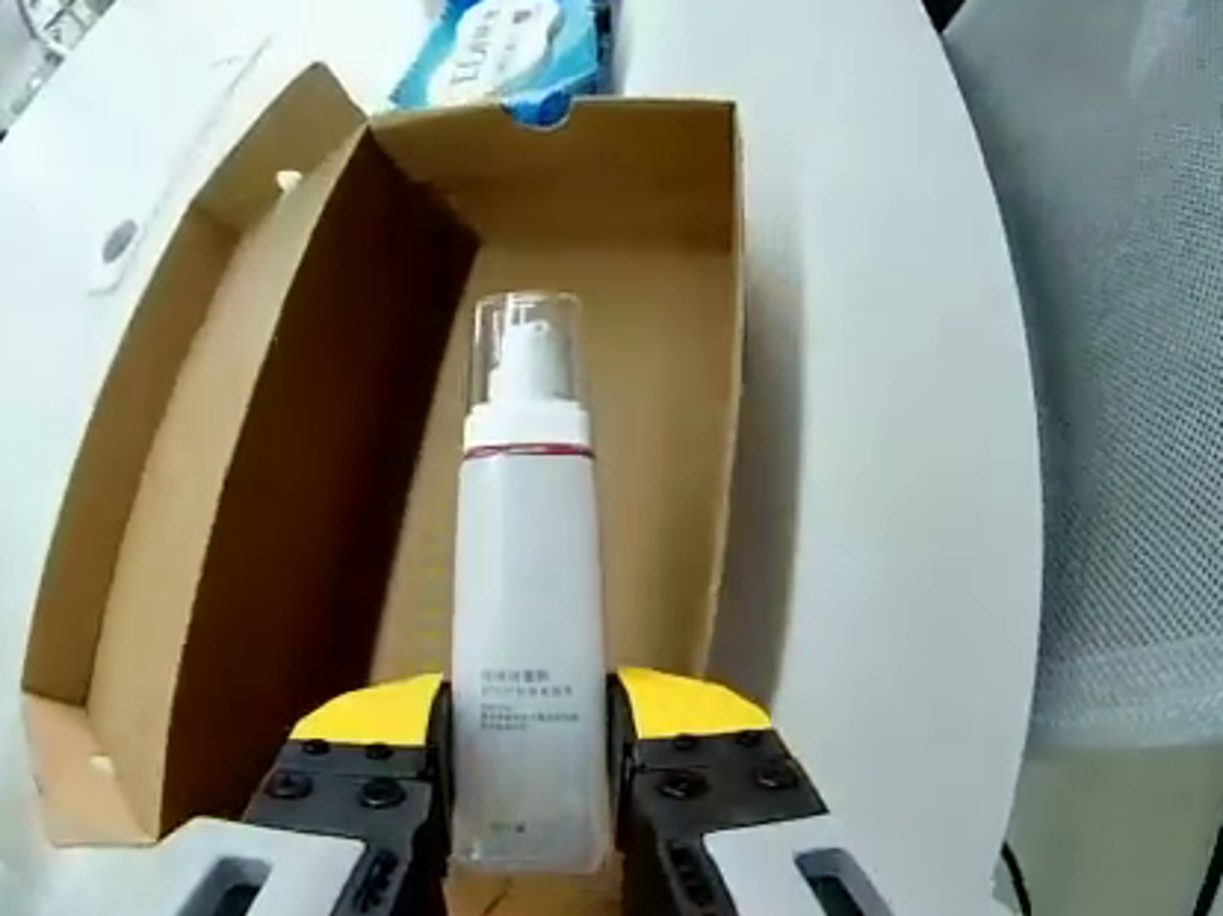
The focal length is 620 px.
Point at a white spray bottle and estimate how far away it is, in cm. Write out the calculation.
Pixel: (527, 577)
Endpoints: (456, 583), (601, 583)
Apparent size = 601 - 456 = 145 px
Real size ≈ 2.6 cm
Depth = focal length * real size / apparent size = 620 * 2.6 / 145 = 11.1 cm
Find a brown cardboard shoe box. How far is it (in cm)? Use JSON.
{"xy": [252, 542], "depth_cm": 19.5}
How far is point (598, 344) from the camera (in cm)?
27.4
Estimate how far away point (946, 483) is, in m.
0.22
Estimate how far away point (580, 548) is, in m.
0.11
